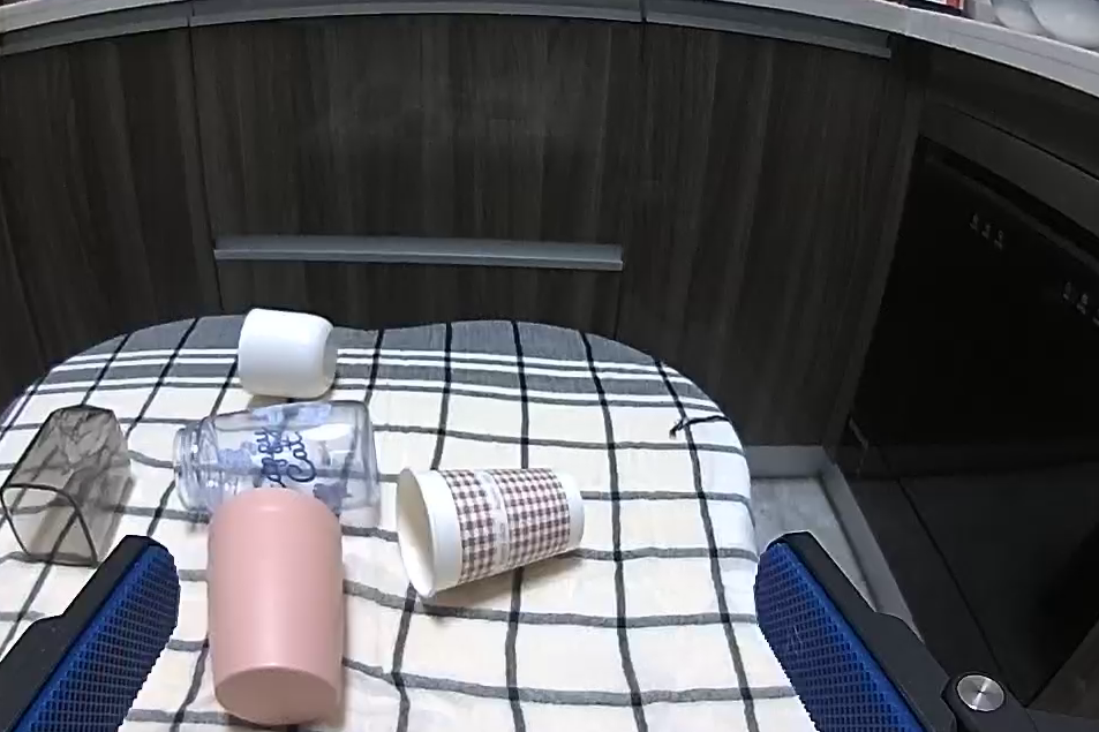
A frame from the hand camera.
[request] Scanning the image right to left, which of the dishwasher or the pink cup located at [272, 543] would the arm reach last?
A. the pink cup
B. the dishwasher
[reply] A
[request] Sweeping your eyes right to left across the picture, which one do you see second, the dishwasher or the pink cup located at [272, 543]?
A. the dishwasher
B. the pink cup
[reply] B
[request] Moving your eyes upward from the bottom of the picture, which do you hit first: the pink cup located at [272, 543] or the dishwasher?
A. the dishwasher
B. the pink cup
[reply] B
